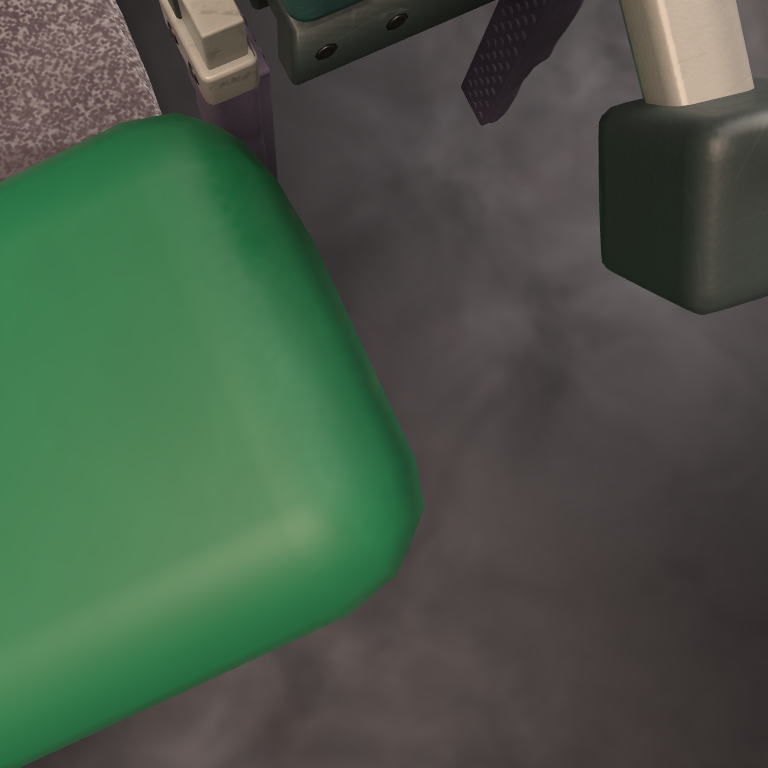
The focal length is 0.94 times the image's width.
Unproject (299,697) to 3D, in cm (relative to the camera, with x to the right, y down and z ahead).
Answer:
(-3.4, 12.6, 29.1)

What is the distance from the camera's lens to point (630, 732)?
29.6cm

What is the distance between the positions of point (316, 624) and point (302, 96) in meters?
0.276

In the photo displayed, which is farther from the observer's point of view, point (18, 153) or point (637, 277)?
point (18, 153)

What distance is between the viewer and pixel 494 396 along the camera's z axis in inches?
12.54

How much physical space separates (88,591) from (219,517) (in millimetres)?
24

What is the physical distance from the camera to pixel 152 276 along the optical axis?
0.123 meters

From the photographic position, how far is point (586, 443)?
0.317 m

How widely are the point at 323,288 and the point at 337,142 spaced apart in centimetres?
21.7

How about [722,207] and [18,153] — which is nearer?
[722,207]

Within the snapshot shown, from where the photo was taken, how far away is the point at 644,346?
32.7cm

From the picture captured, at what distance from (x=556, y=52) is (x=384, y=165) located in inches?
4.08

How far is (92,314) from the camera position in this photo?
0.123m

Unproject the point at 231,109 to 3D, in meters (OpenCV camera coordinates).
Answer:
(-0.034, -0.061, 0.162)

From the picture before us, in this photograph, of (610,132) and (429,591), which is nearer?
(610,132)

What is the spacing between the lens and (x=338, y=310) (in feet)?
0.473

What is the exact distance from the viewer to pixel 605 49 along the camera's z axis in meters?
0.353

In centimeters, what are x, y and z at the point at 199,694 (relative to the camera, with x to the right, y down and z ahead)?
(-7.4, 12.4, 28.9)

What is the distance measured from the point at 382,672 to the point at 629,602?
10.8 cm

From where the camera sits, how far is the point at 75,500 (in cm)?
11.9

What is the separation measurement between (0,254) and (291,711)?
0.227 meters

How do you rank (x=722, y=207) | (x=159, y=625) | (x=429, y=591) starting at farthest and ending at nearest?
1. (x=429, y=591)
2. (x=159, y=625)
3. (x=722, y=207)

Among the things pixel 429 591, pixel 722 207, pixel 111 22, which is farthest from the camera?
pixel 111 22
